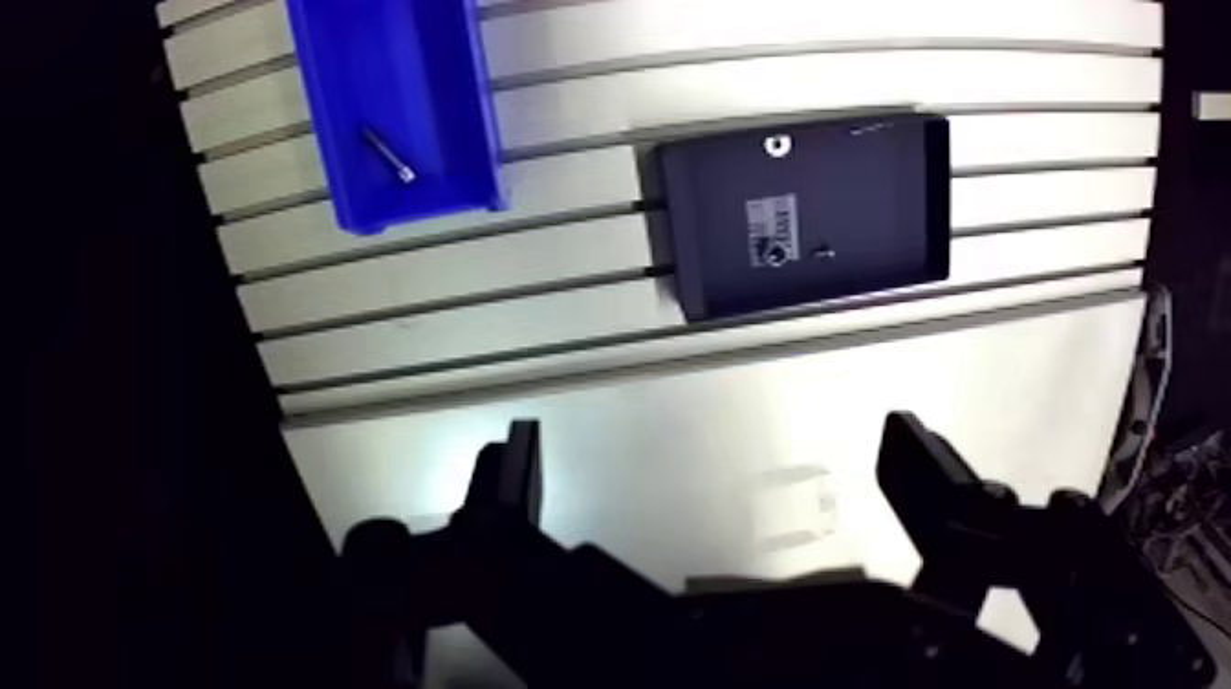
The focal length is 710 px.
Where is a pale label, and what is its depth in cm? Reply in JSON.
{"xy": [768, 229], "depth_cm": 48.5}
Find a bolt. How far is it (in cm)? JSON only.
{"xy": [385, 156], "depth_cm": 44.7}
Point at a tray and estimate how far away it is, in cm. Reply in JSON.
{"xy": [882, 204], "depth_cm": 47.7}
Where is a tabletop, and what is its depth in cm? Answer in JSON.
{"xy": [460, 275], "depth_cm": 50.0}
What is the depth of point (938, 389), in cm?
55.3
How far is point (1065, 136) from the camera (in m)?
0.46
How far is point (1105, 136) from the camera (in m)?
0.46
